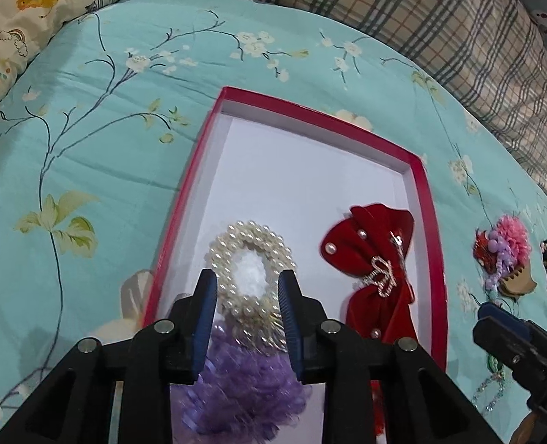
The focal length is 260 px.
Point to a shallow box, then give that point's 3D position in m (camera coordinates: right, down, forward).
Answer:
(428, 204), at (0.150, -0.015, 0.219)

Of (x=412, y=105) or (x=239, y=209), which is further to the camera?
(x=412, y=105)

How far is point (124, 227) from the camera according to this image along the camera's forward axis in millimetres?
148

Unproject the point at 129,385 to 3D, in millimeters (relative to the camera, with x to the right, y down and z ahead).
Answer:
(-35, 43, 50)

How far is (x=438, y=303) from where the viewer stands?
0.179m

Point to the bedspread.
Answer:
(90, 170)

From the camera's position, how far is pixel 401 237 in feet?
0.627

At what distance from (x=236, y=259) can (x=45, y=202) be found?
0.145 meters

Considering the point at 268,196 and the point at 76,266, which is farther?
the point at 268,196

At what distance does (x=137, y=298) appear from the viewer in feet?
0.441

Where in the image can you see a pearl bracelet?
[249, 261]

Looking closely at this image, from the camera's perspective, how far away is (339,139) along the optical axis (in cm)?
23.2

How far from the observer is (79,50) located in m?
0.177

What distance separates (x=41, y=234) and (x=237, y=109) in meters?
0.186

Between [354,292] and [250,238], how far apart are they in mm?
87

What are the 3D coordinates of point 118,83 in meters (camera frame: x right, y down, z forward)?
(-0.141, -0.128, 0.186)

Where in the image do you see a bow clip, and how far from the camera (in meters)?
(376, 267), 0.181 meters

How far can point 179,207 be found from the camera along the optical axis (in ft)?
0.458

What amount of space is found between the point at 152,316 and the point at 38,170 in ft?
0.482

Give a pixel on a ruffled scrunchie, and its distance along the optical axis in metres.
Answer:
[242, 394], 0.105 metres

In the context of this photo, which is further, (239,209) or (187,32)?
(187,32)

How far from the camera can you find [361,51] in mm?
282
